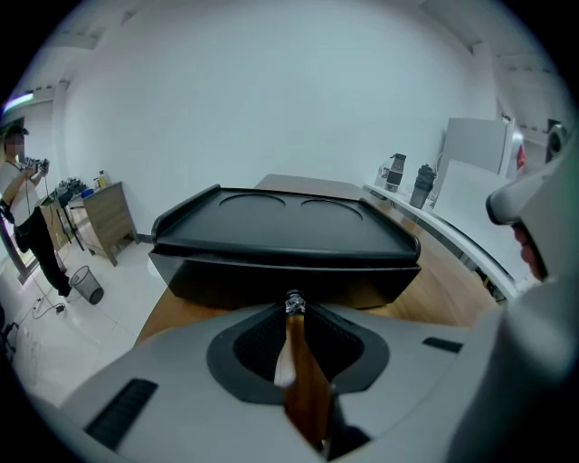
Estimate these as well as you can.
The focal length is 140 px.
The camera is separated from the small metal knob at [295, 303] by 10.0 cm.
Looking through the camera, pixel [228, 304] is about 11.2 cm away.
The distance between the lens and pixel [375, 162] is 78.5 cm.
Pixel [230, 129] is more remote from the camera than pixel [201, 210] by 55.5 cm.
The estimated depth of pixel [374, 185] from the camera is 81.2 cm.
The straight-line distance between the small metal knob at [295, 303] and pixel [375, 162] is 104.1 cm.
